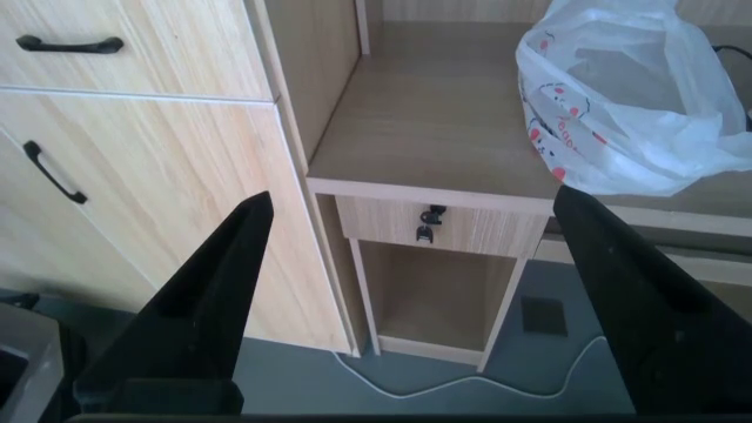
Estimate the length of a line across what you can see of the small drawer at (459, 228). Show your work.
True size ≈ 28.8 cm
Opposite edges: (340, 216), (540, 237)
Apparent size = √((540 − 340)² + (237 − 216)²) = 201 px
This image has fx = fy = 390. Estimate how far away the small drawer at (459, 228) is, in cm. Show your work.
Depth = focal length × true size ÷ apparent size = 390 × 28.8 ÷ 201 = 55.9 cm
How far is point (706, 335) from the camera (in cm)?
7.5
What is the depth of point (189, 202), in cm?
59.2
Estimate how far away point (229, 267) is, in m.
0.099
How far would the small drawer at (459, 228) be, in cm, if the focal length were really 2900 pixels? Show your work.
Depth = focal length × true size ÷ apparent size = 2900 × 28.8 ÷ 201 = 415.5 cm
